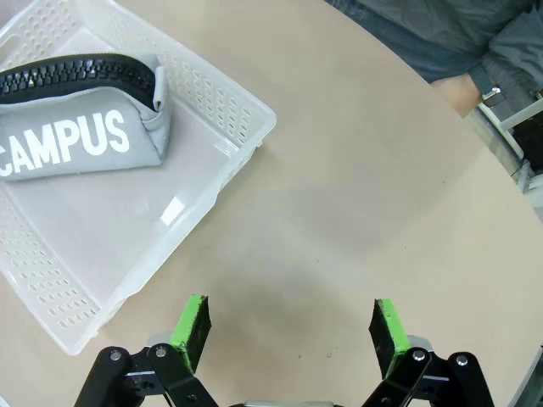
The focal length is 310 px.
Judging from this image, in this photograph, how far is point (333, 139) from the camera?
0.283 meters

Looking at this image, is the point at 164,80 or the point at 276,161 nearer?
the point at 164,80

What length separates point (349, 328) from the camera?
0.839ft

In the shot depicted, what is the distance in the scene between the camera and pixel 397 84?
306 mm

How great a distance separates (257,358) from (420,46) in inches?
16.49

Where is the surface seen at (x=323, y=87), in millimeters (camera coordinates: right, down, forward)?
(53, -123, 292)

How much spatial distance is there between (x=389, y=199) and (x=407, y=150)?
0.060m

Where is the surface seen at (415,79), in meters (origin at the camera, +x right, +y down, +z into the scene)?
(0.170, -0.153, 0.312)

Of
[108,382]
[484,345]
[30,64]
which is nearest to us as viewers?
[108,382]

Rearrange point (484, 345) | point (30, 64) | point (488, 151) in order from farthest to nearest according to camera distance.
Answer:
point (488, 151) → point (484, 345) → point (30, 64)

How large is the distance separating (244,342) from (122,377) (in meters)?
0.175

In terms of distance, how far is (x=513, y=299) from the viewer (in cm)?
28.3

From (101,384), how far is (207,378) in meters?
0.186

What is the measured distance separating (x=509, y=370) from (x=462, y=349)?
4.42 inches

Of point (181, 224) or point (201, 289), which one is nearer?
point (181, 224)

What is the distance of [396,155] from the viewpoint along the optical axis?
0.290m

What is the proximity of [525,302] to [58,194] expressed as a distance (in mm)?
550

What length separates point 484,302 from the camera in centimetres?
27.7

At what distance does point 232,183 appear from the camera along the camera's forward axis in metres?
0.265

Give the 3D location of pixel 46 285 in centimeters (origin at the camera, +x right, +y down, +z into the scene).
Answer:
(-17.7, 6.1, 19.0)

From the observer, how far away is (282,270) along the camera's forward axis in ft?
0.845

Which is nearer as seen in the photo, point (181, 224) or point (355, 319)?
point (181, 224)

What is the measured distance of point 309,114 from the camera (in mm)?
285
